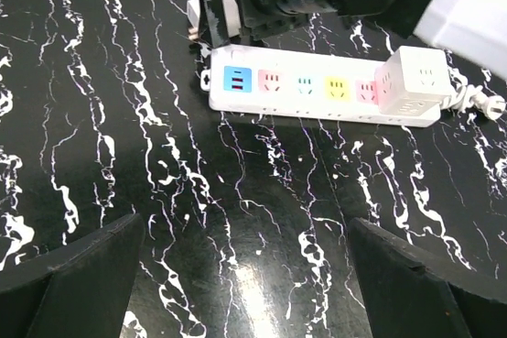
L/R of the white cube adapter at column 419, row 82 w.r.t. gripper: right
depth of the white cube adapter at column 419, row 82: 39.8 cm
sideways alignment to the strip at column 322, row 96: 8.8 cm to the right
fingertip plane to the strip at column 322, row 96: 28.3 cm
